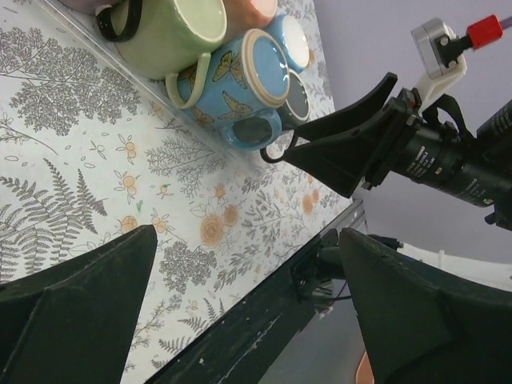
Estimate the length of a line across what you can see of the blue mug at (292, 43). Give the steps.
Actual size ≈ 7.7 cm
Endpoints: (275, 18), (307, 64)
Size in the image = √((307 − 275)² + (64 − 18)²) = 56 px
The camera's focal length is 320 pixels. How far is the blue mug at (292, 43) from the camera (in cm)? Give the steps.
Depth = focal length × actual size / size in the image = 320 × 7.7 / 56 = 44.0 cm
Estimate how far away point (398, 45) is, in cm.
67.8
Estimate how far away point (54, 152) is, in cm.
26.7
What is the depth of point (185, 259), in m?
0.366
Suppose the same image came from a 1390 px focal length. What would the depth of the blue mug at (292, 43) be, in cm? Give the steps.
Depth = focal length × actual size / size in the image = 1390 × 7.7 / 56 = 191.1 cm
